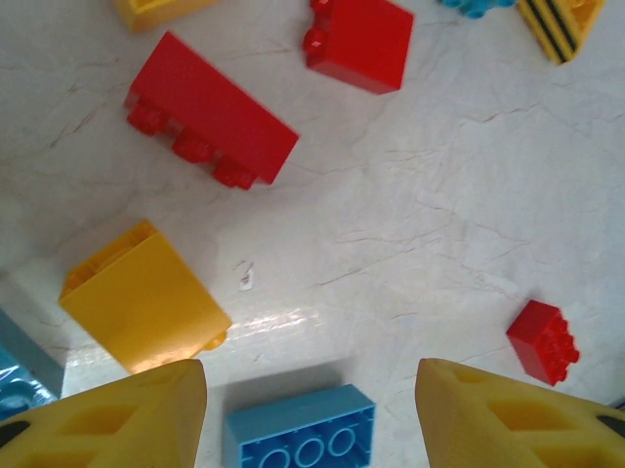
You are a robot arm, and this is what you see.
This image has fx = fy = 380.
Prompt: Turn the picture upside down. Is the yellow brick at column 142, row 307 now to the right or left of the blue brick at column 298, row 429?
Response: right

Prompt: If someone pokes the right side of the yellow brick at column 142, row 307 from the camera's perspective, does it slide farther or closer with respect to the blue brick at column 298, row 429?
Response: farther

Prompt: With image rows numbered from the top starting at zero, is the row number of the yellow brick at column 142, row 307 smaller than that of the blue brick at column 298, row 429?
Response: yes

